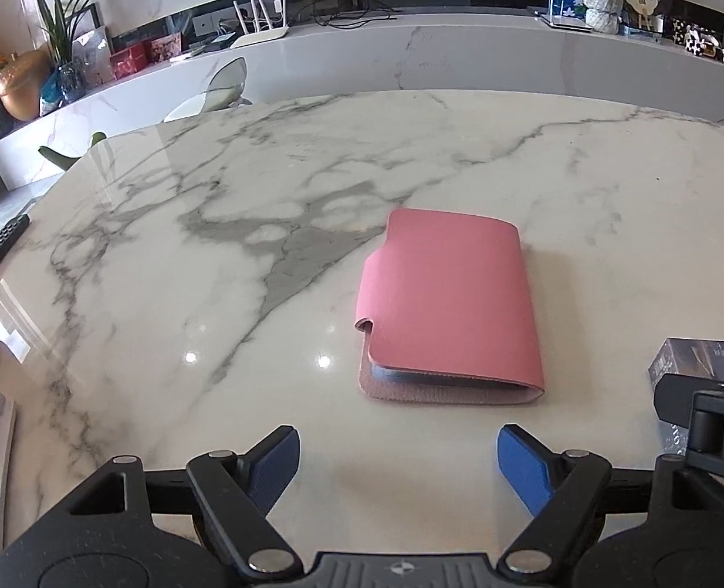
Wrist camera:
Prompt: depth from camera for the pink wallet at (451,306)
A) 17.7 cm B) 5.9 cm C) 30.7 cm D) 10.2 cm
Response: A) 17.7 cm

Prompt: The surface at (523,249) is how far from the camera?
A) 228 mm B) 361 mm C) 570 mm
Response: A) 228 mm

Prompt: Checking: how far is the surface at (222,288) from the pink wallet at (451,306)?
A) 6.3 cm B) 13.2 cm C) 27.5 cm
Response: B) 13.2 cm

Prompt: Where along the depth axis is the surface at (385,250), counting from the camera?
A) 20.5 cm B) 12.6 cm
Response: A) 20.5 cm

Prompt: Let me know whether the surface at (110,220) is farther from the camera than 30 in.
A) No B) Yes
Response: A) No

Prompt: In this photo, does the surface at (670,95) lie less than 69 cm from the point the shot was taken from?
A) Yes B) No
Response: B) No

